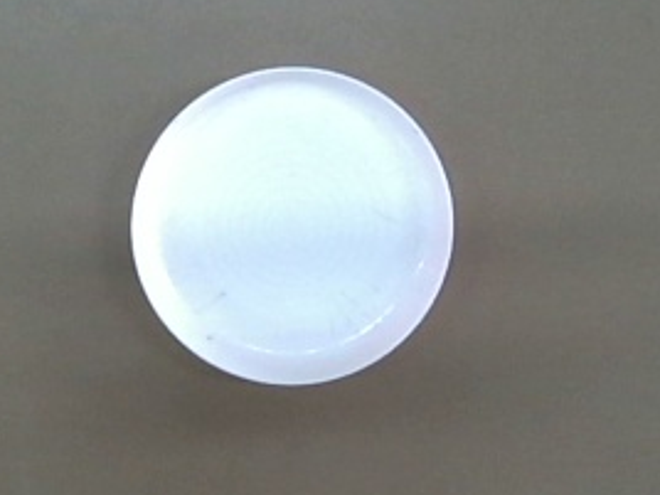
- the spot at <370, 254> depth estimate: 0.571 m
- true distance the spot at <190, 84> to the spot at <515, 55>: 0.187 m
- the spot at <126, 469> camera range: 0.584 m
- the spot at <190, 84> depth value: 0.547 m
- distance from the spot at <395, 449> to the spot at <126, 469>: 0.168 m
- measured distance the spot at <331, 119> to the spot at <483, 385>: 0.188 m
